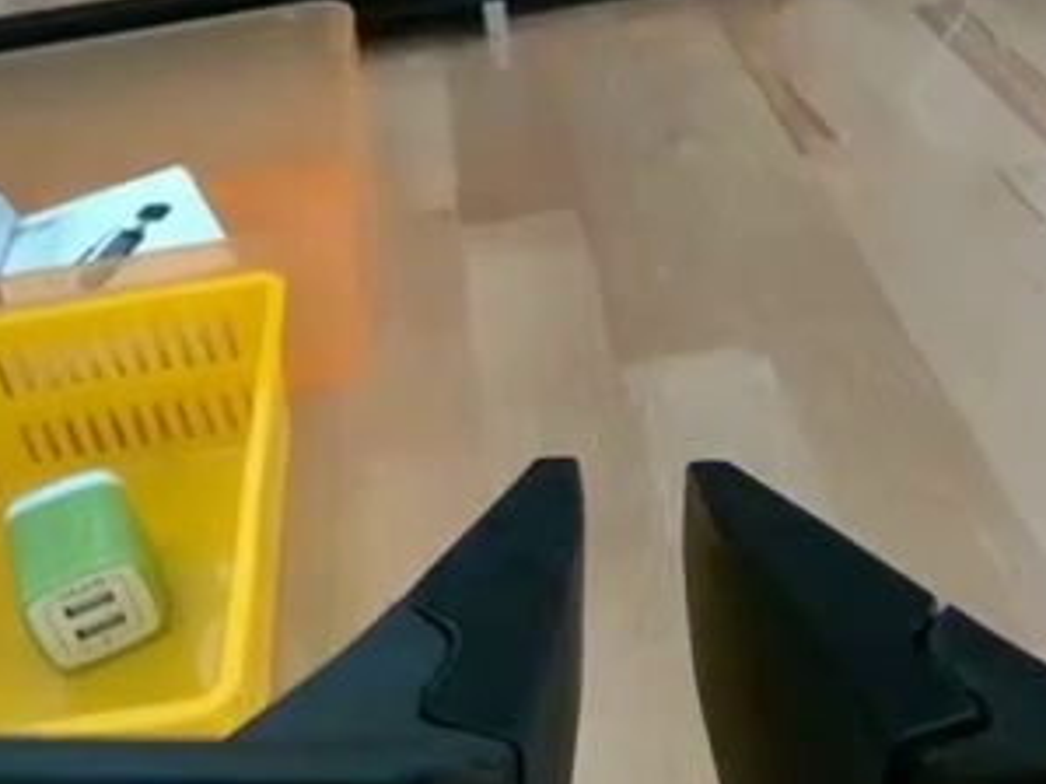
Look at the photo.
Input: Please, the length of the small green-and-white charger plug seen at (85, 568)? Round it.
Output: 5 cm
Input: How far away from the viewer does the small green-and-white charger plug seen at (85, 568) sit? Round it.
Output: 28 cm
